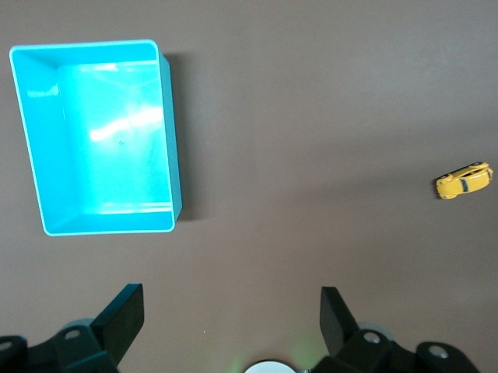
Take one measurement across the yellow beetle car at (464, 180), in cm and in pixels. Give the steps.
Physical span ≈ 5.2 cm
Edges: (459, 168), (469, 192)
Span in pixels = √((469 − 459)² + (192 − 168)²) = 26 px
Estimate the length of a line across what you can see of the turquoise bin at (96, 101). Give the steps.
Physical span ≈ 32.6 cm
Edges: (88, 43), (105, 232)
Span in pixels = √((105 − 88)² + (232 − 43)²) = 190 px
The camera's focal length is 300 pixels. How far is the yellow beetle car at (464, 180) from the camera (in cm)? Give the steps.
Depth = focal length × physical span ÷ span in pixels = 300 × 5.2 ÷ 26 = 60.0 cm
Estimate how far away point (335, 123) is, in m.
0.596
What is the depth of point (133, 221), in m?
0.595
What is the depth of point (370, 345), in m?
0.101
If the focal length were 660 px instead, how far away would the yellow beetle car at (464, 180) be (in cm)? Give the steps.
Depth = focal length × physical span ÷ span in pixels = 660 × 5.2 ÷ 26 = 132.0 cm
